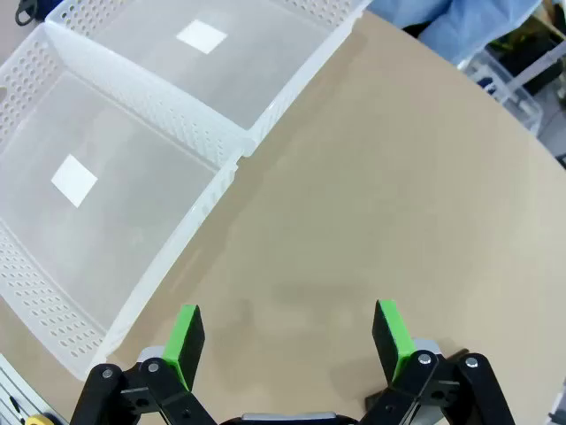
Quick one: the spot at pixel (x=293, y=408) or the spot at pixel (x=490, y=71), which is farther out from the camera? the spot at pixel (x=490, y=71)
How far is the spot at pixel (x=365, y=389) from where the picture was taken? about 26.4 cm
Give me the depth of the spot at pixel (x=528, y=148). about 33.1 cm
Which of the spot at pixel (x=135, y=293) and the spot at pixel (x=123, y=208) is at the greater distance from the camera? the spot at pixel (x=123, y=208)
Compute the depth of the spot at pixel (x=373, y=257) in camera coordinates. about 28.7 cm
Estimate the distance that separates the spot at pixel (x=293, y=408) and the spot at pixel (x=365, y=389). about 7.0 cm
